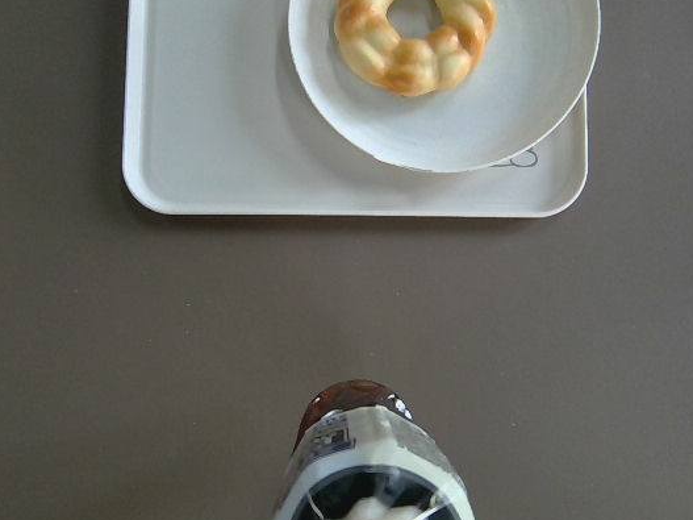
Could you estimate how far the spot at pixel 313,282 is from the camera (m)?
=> 0.408 meters, roughly.
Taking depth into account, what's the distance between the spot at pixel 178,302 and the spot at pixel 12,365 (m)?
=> About 0.119 meters apart.
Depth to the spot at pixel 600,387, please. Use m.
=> 0.402 meters or so.
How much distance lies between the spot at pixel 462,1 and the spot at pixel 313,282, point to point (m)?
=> 0.205 meters or so.
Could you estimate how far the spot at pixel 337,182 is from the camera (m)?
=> Approximately 0.412 meters.
